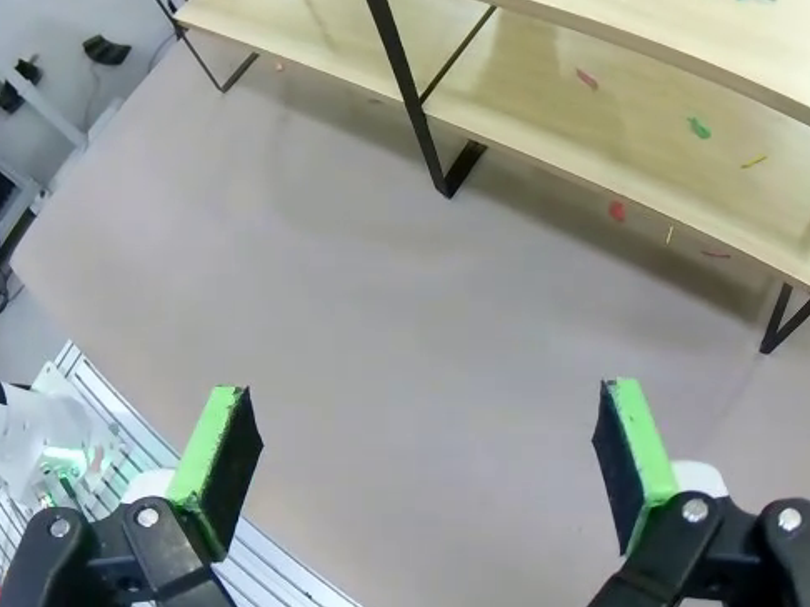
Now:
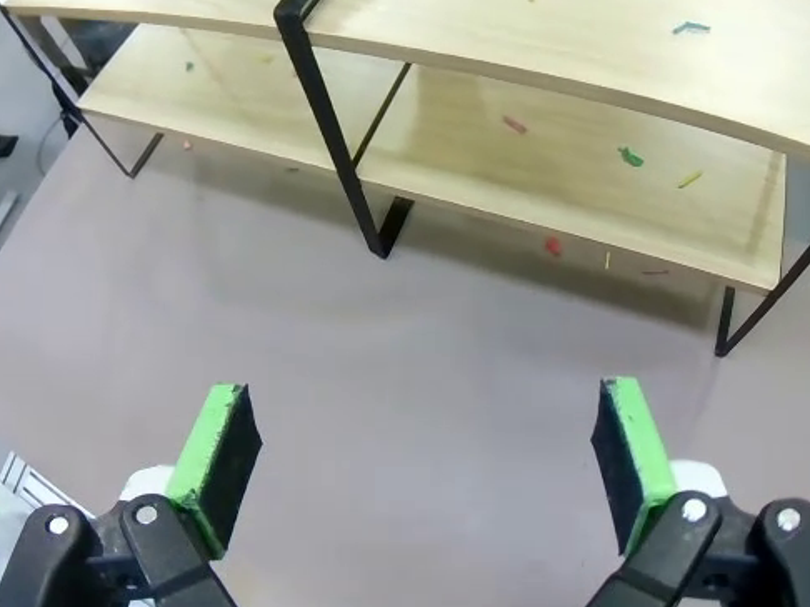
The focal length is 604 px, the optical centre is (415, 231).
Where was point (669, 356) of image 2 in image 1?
[712, 342]
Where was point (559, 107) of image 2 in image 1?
[634, 69]
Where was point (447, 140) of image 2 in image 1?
[517, 87]
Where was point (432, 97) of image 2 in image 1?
[508, 41]
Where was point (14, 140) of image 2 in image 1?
[126, 50]
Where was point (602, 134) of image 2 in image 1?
[673, 101]
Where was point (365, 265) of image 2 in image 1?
[428, 205]
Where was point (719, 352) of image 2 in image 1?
[763, 349]
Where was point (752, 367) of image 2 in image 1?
[794, 371]
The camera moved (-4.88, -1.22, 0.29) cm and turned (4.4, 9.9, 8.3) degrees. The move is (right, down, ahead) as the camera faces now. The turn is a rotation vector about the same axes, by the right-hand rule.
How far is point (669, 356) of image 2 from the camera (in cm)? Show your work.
Match in image 1: (712, 342)
Lens distortion: too large to triangulate
Depth ≈ 58.5 cm
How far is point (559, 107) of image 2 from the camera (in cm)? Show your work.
Match in image 1: (634, 69)
Lens distortion: too large to triangulate
Depth ≈ 56.2 cm
